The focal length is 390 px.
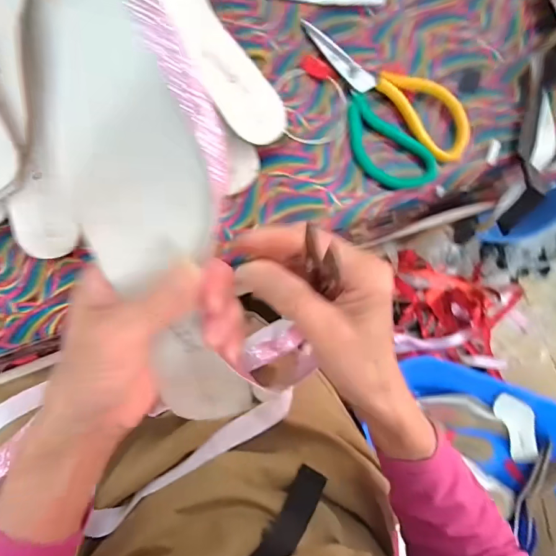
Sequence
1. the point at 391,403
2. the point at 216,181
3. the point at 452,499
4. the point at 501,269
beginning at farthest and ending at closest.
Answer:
the point at 501,269 → the point at 452,499 → the point at 391,403 → the point at 216,181

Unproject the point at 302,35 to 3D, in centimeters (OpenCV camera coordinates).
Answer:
(2.4, -23.6, 38.5)

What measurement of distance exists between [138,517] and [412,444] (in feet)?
0.83

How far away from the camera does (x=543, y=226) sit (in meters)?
0.98

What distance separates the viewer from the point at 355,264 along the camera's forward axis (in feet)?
0.71

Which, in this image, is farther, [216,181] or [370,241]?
[370,241]

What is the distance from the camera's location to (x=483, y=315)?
39.84 inches

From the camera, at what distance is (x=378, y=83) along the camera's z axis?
14.45 inches

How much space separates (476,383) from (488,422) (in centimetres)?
12.2

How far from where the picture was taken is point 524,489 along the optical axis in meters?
0.99

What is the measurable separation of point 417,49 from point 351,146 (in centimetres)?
12.2

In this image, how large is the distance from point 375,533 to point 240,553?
143mm

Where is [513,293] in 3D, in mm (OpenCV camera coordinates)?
(619, 40, 1038)

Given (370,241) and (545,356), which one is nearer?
(370,241)

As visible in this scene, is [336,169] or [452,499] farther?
[336,169]

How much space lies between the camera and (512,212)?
0.44 metres

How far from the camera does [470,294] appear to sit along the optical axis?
1.00 m

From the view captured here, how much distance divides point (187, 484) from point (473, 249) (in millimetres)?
943

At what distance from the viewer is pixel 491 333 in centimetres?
103.2

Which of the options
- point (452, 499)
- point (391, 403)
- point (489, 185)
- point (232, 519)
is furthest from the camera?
point (489, 185)

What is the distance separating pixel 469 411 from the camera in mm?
975

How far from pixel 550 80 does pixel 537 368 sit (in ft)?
2.98

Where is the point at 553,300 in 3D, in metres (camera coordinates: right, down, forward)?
(0.713, 0.057, 1.022)
